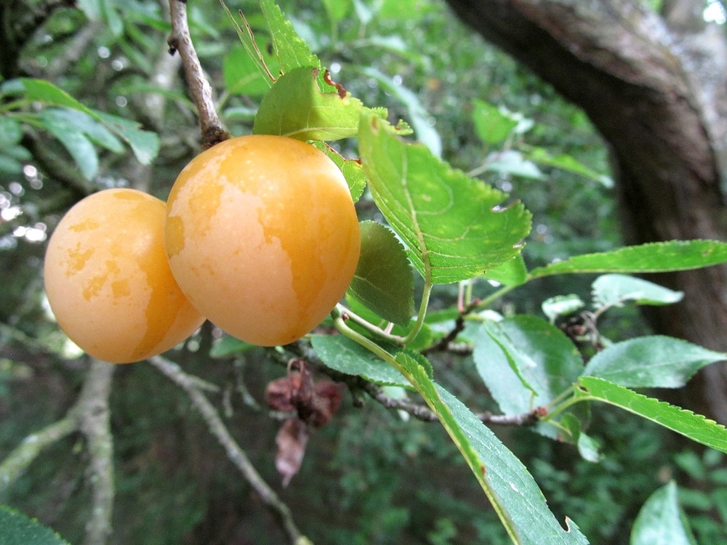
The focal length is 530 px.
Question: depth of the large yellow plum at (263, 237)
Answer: Roughly 7.6 cm from the viewpoint.

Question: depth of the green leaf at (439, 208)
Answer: Roughly 7.1 cm from the viewpoint.

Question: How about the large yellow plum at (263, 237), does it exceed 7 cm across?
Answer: No

